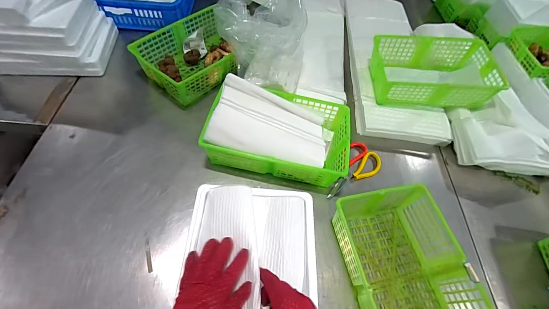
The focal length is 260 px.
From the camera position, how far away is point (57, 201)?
1.872 ft

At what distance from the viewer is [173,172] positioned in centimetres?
64.0

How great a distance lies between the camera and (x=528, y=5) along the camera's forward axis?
3.196ft

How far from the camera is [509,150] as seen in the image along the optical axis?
2.444 feet

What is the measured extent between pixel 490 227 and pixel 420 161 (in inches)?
8.72

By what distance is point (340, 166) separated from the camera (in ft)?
2.007

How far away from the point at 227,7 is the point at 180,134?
0.339 meters

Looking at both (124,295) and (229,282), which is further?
(124,295)

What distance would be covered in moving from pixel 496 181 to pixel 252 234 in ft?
2.406

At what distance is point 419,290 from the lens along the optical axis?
1.790 ft

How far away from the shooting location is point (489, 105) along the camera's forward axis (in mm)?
755

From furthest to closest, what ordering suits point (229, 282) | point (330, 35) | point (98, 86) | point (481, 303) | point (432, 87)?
point (330, 35)
point (98, 86)
point (432, 87)
point (481, 303)
point (229, 282)

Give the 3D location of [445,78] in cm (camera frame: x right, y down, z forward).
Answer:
(55.1, -24.5, 83.0)

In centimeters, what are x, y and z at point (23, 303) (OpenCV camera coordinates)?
(-46.7, 27.7, 48.1)

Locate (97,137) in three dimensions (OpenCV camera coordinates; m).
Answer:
(-0.449, -0.044, 0.656)

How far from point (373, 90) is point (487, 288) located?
22.48 inches

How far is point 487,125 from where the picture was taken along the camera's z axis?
753 millimetres

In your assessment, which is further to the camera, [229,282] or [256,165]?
[256,165]

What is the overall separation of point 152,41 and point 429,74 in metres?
0.853

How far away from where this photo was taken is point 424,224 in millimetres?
579

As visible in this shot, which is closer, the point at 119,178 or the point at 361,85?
the point at 119,178

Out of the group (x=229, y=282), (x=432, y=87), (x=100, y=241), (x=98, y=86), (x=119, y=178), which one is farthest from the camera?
(x=98, y=86)

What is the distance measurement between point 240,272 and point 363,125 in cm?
54.6
